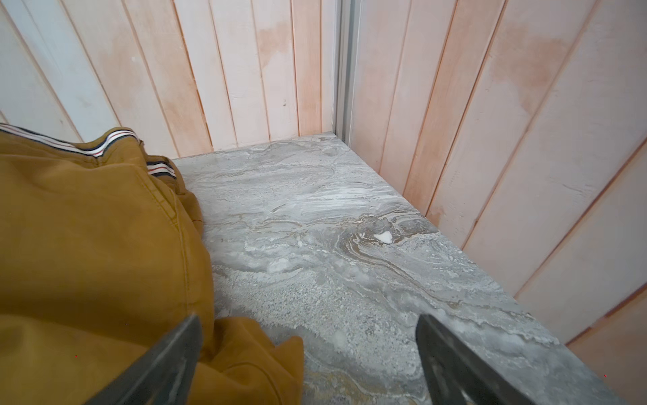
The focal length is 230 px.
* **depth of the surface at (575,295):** 19.6 centimeters.
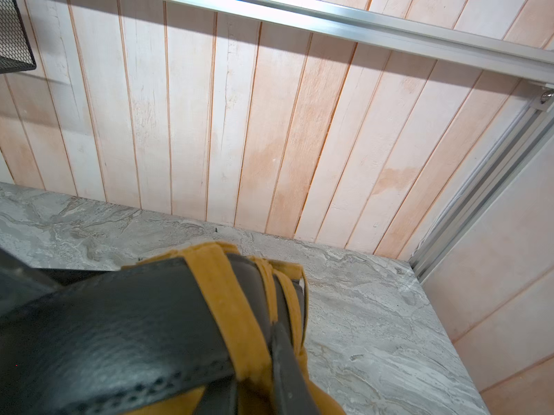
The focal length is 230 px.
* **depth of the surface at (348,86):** 36.7 centimeters.
